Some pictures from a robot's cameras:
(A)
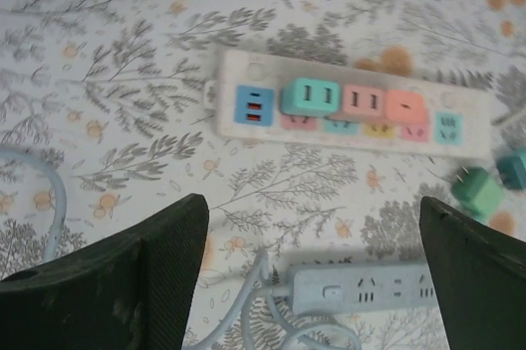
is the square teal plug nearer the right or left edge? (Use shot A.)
right
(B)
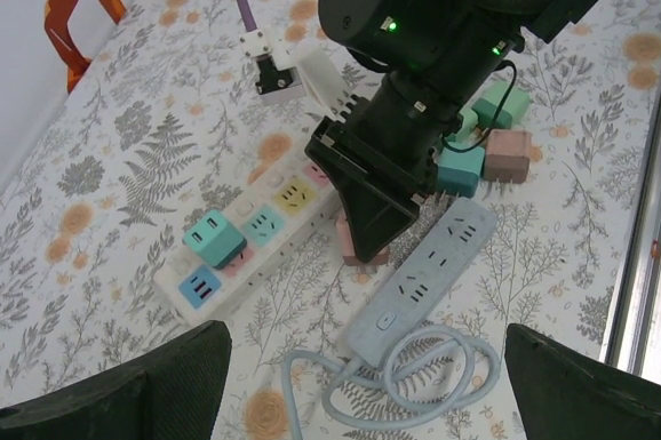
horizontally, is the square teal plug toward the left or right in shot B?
left
